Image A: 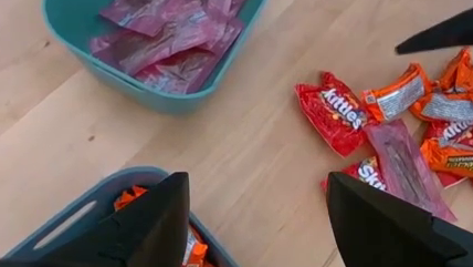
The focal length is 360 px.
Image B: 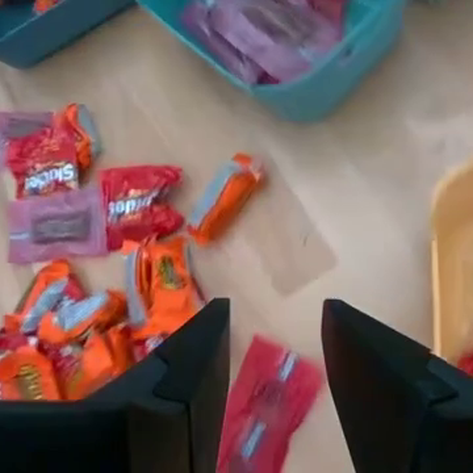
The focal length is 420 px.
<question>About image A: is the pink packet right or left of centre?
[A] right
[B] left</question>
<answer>A</answer>
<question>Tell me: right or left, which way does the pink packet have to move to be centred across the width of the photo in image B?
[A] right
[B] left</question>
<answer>A</answer>
